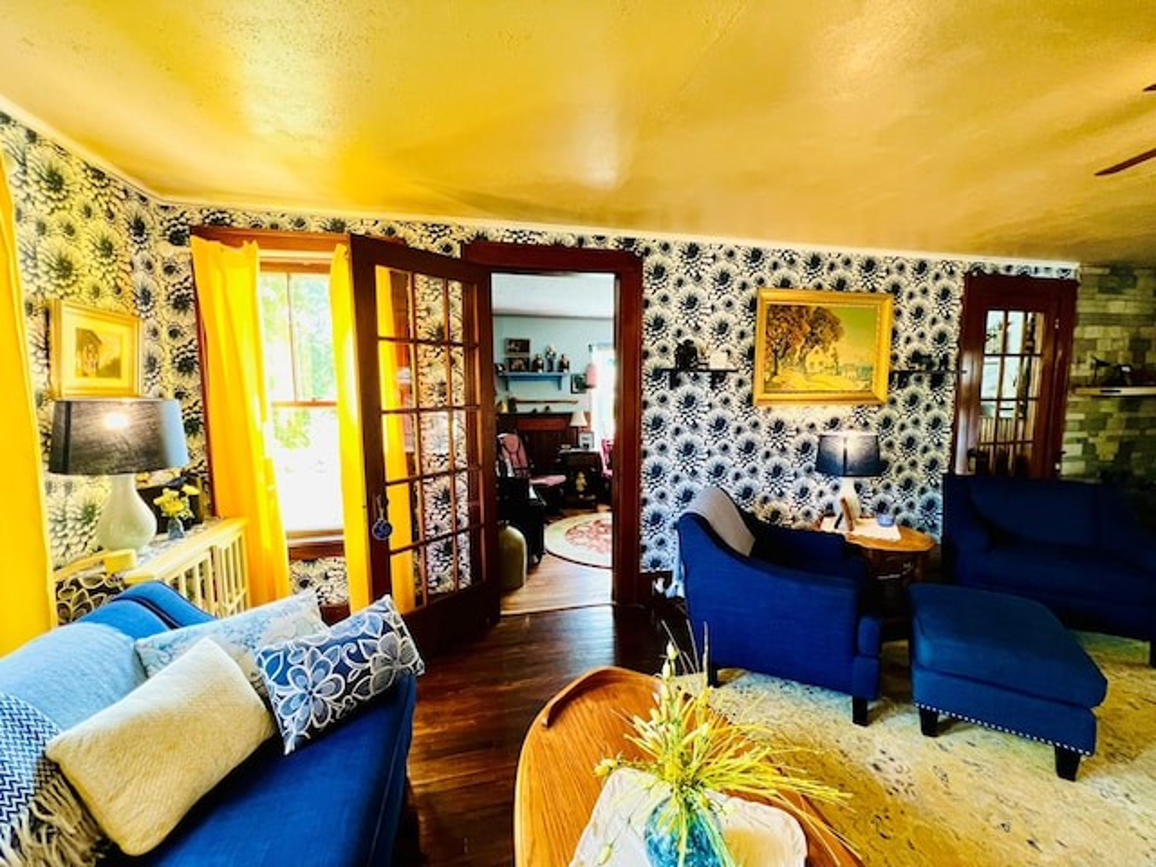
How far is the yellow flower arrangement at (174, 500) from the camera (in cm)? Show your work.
Edges: (158, 495), (198, 495)
Physical size ≈ 18.6 cm
Apparent size = 198 - 158 = 40 px
Focal length ≈ 490 px
Depth = focal length × physical size / apparent size = 490 × 18.6 / 40 = 227.8 cm
